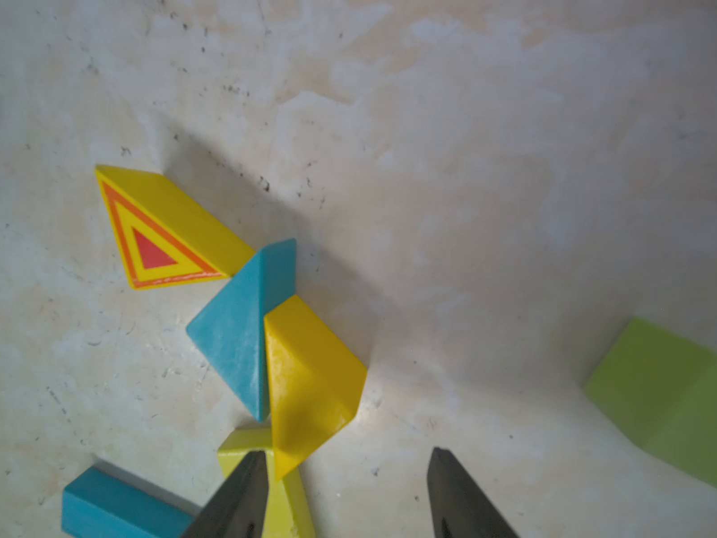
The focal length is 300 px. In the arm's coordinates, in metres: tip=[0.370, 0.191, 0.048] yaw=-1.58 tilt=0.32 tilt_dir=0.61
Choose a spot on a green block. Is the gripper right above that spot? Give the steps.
Green block: at (688, 405)
Where the gripper would land: (367, 397)
Error right in the image: about 0.087 m
Error up in the image: about 0.025 m, after correcting for the viewing angle (in raw pixels, the point is below the landing spot)
Image right, in the arm's axes = (cos(yaw), sin(yaw)) = (cos(-1.58), sin(-1.58)) = (-0.009, -1.000)
Image up, in the arm's axes = (-sin(yaw), cos(yaw)) = (1.000, -0.009)
Move = error right * image right + error up * image up = 0.087 * (-0.009, -1.000) + 0.025 * (1.000, -0.009) = (0.024, -0.087) m
New position = tip + move = (0.370, 0.191) + (0.024, -0.087) = (0.394, 0.104) m
Distance to move = sqrt(0.024^2 + (-0.087)^2) = 0.090 m
Lined up (within 0.02 m)? 0.090 >= 0.02, so no
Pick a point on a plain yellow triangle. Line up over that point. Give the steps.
Plain yellow triangle: at (313, 382)
Where the gripper would land: (367, 397)
Error right in the image: about -0.014 m
Error up in the image: about 0.020 m
Image right, in the arm's axes = (cos(yaw), sin(yaw)) = (cos(-1.58), sin(-1.58)) = (-0.009, -1.000)
Image up, in the arm's axes = (-sin(yaw), cos(yaw)) = (1.000, -0.009)
Move = error right * image right + error up * image up = -0.014 * (-0.009, -1.000) + 0.020 * (1.000, -0.009) = (0.020, 0.014) m
New position = tip + move = (0.370, 0.191) + (0.020, 0.014) = (0.390, 0.205) m
Distance to move = sqrt(0.020^2 + 0.014^2) = 0.024 m
Lined up already (within 0.02 m)? 0.024 >= 0.02, so no
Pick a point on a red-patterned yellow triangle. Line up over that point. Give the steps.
Red-patterned yellow triangle: at (158, 238)
Where the gripper would land: (367, 397)
Error right in the image: about -0.070 m
Error up in the image: about 0.062 m
Image right, in the arm's axes = (cos(yaw), sin(yaw)) = (cos(-1.58), sin(-1.58)) = (-0.009, -1.000)
Image up, in the arm's axes = (-sin(yaw), cos(yaw)) = (1.000, -0.009)
Move = error right * image right + error up * image up = -0.070 * (-0.009, -1.000) + 0.062 * (1.000, -0.009) = (0.063, 0.069) m
New position = tip + move = (0.370, 0.191) + (0.063, 0.069) = (0.433, 0.260) m
Distance to move = sqrt(0.063^2 + 0.069^2) = 0.093 m
Lined up already (within 0.02 m)? 0.093 >= 0.02, so no
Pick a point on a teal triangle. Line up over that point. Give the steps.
Teal triangle: at (232, 335)
Where the gripper would land: (367, 397)
Error right in the image: about -0.042 m
Error up in the image: about 0.033 m
Image right, in the arm's axes = (cos(yaw), sin(yaw)) = (cos(-1.58), sin(-1.58)) = (-0.009, -1.000)
Image up, in the arm's axes = (-sin(yaw), cos(yaw)) = (1.000, -0.009)
Move = error right * image right + error up * image up = -0.042 * (-0.009, -1.000) + 0.033 * (1.000, -0.009) = (0.033, 0.042) m
New position = tip + move = (0.370, 0.191) + (0.033, 0.042) = (0.403, 0.233) m
Distance to move = sqrt(0.033^2 + 0.042^2) = 0.053 m
Lined up already (within 0.02 m)? 0.053 >= 0.02, so no
